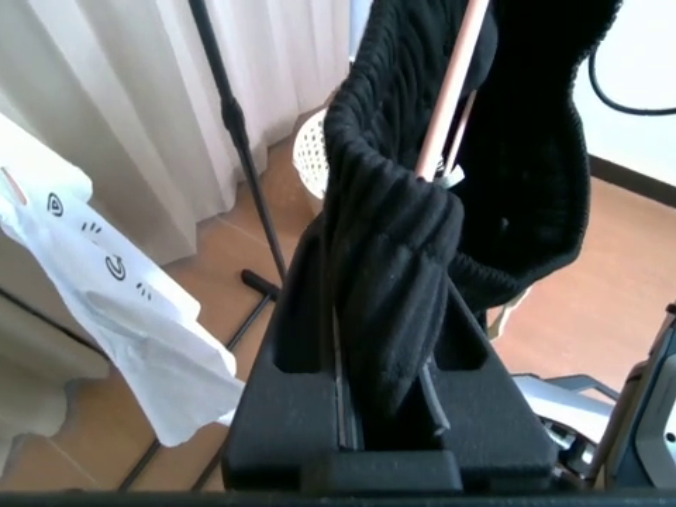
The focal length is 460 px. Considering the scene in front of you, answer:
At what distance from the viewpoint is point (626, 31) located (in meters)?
1.22

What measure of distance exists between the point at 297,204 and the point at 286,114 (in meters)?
0.34

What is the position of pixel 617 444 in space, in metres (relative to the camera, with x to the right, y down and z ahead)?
(0.261, 0.178, 0.429)

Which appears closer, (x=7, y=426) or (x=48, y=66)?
(x=48, y=66)

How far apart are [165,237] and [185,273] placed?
17.4 cm

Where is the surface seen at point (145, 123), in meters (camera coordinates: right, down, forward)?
(-0.495, -0.336, 1.162)

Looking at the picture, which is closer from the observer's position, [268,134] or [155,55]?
[155,55]

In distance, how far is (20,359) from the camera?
1.15 meters

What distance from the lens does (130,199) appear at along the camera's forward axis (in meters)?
1.21

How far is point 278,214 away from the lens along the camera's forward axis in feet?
5.32

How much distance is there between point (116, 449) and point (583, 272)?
4.979ft

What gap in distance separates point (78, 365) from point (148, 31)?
910 mm

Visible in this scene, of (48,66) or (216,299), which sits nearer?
(48,66)

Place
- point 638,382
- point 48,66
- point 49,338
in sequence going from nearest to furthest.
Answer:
1. point 638,382
2. point 48,66
3. point 49,338

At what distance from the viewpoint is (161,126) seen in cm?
119.6

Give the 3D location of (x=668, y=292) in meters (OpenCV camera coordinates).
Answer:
(1.021, 0.120, 1.429)

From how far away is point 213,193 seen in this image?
4.912 feet

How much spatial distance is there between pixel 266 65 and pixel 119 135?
55.1 centimetres

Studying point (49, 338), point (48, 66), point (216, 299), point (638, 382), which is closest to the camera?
point (638, 382)

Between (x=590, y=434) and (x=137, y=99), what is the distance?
1.26 m

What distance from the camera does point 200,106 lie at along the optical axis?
1.23 m

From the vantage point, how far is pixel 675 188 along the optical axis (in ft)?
4.97

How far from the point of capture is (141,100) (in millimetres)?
1103
